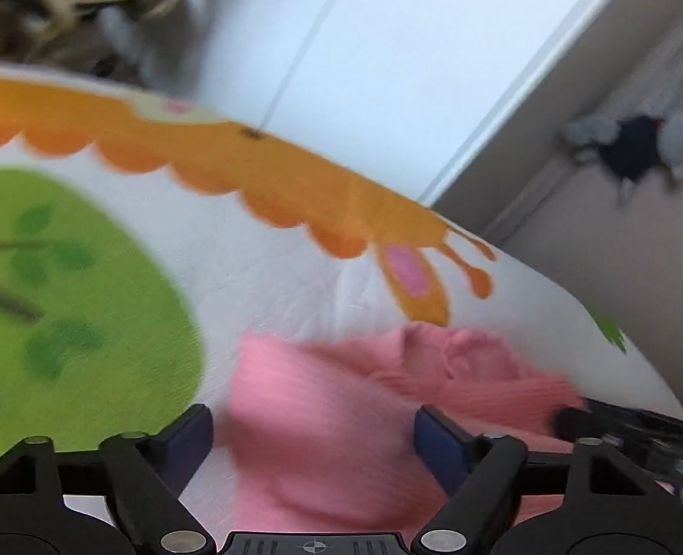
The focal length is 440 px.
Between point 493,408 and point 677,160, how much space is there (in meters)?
0.860

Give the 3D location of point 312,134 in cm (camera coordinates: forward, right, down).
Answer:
(81.9, -5.2, -27.3)

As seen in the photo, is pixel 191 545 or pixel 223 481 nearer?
pixel 191 545

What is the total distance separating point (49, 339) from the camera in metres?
0.148

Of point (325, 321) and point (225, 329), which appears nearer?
point (225, 329)

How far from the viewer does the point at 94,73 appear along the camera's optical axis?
1030 mm

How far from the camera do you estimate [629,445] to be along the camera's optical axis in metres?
0.186

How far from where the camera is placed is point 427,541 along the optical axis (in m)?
0.058

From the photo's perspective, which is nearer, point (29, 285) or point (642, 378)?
point (29, 285)

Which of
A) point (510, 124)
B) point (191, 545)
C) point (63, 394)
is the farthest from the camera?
point (510, 124)

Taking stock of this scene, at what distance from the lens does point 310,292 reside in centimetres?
23.3

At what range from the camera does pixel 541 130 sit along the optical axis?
0.752 meters

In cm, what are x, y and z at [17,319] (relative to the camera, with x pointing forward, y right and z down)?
(14.4, -13.0, 1.4)

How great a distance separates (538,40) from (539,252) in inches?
26.29

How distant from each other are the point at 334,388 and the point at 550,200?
3.480 feet

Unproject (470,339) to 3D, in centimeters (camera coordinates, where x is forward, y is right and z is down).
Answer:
(24.0, 7.2, 3.4)

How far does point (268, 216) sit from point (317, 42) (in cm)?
65.1

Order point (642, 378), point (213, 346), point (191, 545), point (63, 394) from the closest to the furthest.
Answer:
point (191, 545)
point (63, 394)
point (213, 346)
point (642, 378)

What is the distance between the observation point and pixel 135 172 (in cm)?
21.6

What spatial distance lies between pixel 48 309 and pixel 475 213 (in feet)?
2.966

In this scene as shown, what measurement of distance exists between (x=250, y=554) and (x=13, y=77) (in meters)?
0.310

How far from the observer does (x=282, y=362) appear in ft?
0.482

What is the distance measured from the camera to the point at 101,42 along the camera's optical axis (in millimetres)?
1096
